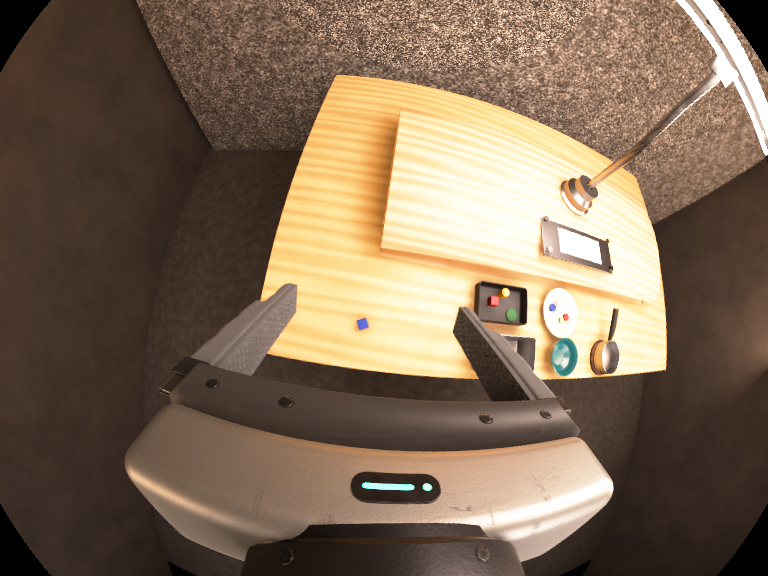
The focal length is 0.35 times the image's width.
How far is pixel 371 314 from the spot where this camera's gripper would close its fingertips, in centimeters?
41.8

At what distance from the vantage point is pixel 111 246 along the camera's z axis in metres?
0.830

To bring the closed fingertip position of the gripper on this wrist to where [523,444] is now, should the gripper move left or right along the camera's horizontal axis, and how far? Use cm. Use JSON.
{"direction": "right", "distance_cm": 4.6}

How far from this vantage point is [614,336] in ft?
2.240

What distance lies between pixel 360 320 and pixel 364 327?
1.8cm

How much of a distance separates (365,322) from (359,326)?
16 millimetres

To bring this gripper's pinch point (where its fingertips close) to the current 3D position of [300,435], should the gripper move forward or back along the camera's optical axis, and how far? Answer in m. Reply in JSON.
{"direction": "back", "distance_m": 0.151}

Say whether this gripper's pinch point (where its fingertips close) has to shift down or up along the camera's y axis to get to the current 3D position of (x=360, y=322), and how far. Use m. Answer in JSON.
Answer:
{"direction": "down", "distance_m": 0.061}

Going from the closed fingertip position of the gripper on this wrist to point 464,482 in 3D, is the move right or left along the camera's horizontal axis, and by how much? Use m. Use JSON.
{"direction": "right", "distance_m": 0.023}

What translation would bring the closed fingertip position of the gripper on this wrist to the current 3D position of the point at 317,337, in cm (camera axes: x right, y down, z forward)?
(-15.0, 9.8, 39.0)

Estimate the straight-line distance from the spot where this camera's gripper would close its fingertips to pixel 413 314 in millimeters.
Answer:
434

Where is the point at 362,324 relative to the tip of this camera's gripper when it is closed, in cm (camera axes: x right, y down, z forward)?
(-4.4, 6.6, 39.0)

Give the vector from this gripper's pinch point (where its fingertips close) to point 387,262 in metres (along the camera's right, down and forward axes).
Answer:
(0.014, -0.080, 0.448)

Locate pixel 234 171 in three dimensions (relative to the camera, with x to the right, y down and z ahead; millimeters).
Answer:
(-1014, -790, 1482)

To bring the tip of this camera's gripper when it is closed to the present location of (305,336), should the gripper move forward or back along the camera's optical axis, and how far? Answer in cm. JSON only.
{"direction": "forward", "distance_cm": 38.8}

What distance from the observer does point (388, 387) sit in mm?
1288

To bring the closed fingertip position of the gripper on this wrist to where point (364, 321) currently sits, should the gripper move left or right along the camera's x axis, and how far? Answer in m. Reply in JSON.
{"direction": "left", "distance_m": 0.039}

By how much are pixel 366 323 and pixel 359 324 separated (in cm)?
1.6

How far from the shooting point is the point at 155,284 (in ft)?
4.081

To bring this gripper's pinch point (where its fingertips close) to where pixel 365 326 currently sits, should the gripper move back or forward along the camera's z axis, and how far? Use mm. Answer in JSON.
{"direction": "forward", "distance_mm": 389}
